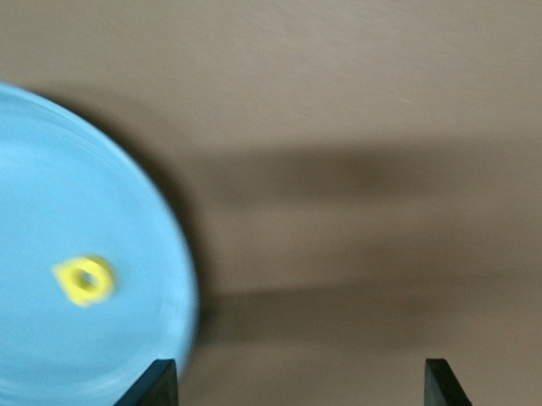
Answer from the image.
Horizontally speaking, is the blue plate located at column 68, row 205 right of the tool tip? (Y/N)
N
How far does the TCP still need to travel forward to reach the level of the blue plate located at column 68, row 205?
approx. 5.4 centimeters
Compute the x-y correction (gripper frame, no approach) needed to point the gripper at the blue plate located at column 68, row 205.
left 12.3 centimeters / up 6.0 centimeters
